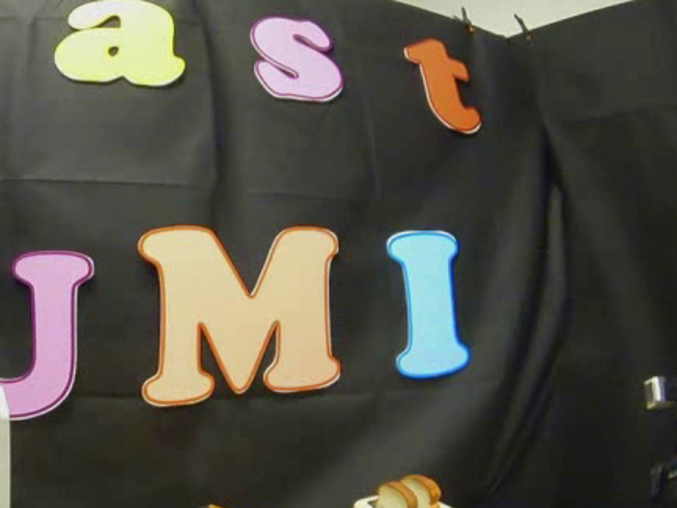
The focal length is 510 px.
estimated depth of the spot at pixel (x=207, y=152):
84.5 cm
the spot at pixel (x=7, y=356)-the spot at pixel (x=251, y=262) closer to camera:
The spot at pixel (x=7, y=356)
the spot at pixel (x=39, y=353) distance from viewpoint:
65.2 cm
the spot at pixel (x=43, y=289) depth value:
67.3 cm
